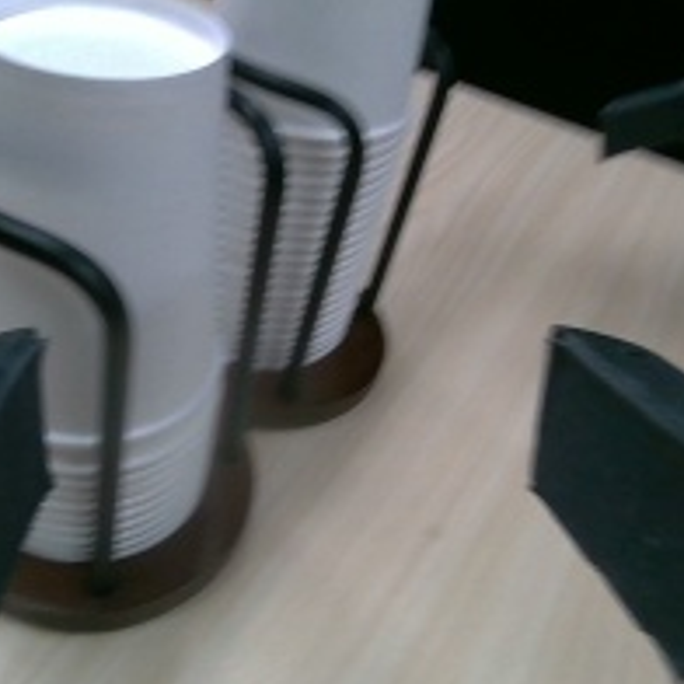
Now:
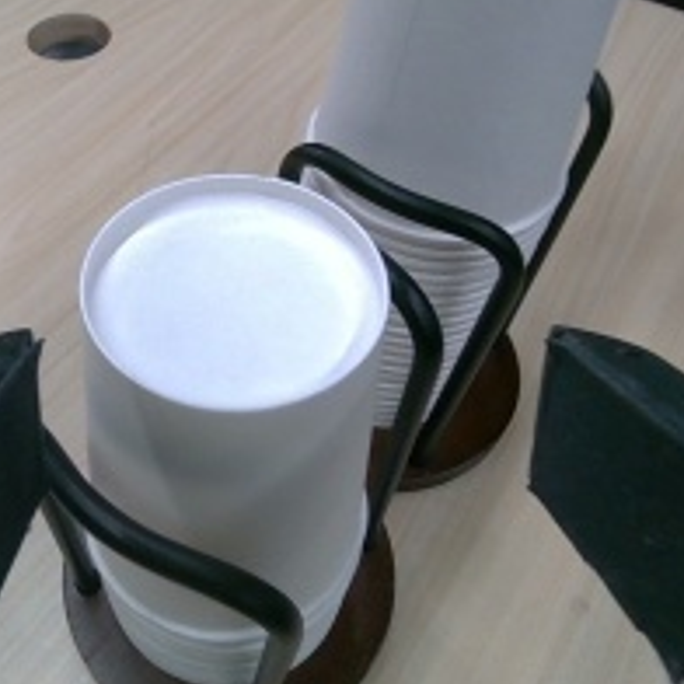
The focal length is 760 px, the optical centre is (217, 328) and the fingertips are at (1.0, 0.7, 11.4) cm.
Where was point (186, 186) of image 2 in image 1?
out of view
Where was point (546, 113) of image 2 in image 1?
[387, 19]
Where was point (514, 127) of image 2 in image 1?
[362, 21]
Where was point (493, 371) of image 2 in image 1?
[362, 337]
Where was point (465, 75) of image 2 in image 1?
out of view
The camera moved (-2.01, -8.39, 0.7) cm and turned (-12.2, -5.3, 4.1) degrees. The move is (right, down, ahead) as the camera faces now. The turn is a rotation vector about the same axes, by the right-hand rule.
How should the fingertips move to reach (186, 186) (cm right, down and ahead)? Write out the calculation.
In image 1: out of view, so can't triangulate
Depth: about 14.5 cm
Right of the camera = (x - centre x) * depth / focal length = (186 - 217) * 14.5 / 760 = -0.6 cm
Down from the camera = (y - centre y) * depth / focal length = (186 - 328) * 14.5 / 760 = -2.7 cm
From the fingertips = (right, down, depth) - fingertips = (-0.6, -2.7, 14.5) - (1.0, 0.7, 11.4) = (-1.6, -3.4, 3.1) cm
Would the fingertips close on that exact spot? no
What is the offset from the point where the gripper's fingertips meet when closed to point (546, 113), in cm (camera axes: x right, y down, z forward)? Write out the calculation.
In image 1: (387, 19)
Lens distortion: small
Without the rotation = (387, 19) rotated by (12.2, 5.3, -4.1) degrees = (457, -219)
Disparity in y = -219 - 113 = -332 px
Pixels from centre = -219 - 328 = -547 px
Depth = (focal length * move down - pixels from centre * move ahead) / disparity = (760 * (-8.39) - (-547) * 0.7) / (-332) = (-6376.4 - (-382.9)) / (-332) = -5993.5 / (-332) = 18.1 cm
Right of the camera = (x - centre x) * depth / focal length = (546 - 217) * 18.1 / 760 = 7.8 cm
Down from the camera = (y - centre y) * depth / focal length = (113 - 328) * 18.1 / 760 = -5.1 cm
From the fingertips = (right, down, depth) - fingertips = (7.8, -5.1, 18.1) - (1.0, 0.7, 11.4) = (6.8, -5.8, 6.7) cm
Would the fingertips close on that exact spot? no
